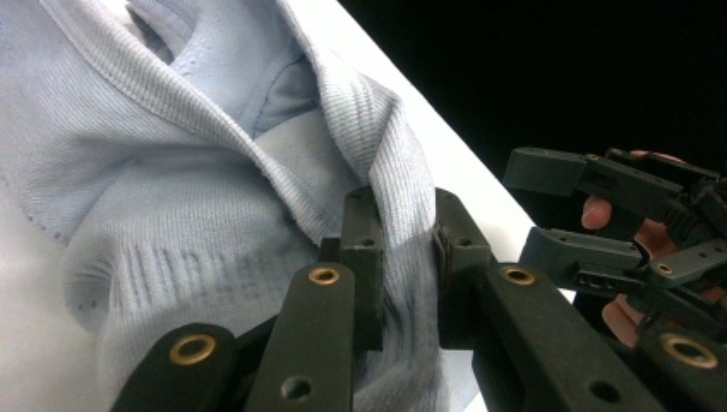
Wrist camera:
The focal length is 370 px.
Operator: Compute the depth of pixel (x=158, y=251) in camera coordinates. Answer in centimeters.
Robot: 10.6 cm
Operator: Which of the two, pixel (x=563, y=270) or pixel (x=189, y=263), is further from the camera?
Robot: pixel (x=563, y=270)
Operator: Say whether pixel (x=86, y=157) sits closer to the lens than pixel (x=14, y=222) does.
Robot: yes
